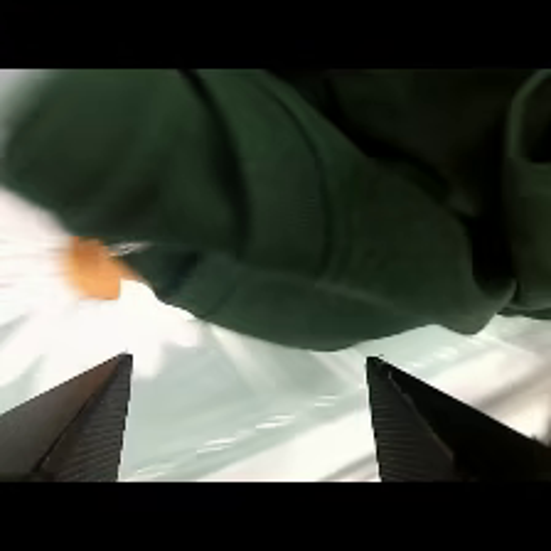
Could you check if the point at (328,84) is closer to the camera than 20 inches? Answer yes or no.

yes

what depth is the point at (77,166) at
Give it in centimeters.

18.2 centimeters

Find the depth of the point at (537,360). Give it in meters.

0.506 meters

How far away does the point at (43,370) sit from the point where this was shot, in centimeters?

20.8 centimeters

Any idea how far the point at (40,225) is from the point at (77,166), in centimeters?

2.2 centimeters

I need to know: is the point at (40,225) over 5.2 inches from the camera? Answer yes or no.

yes

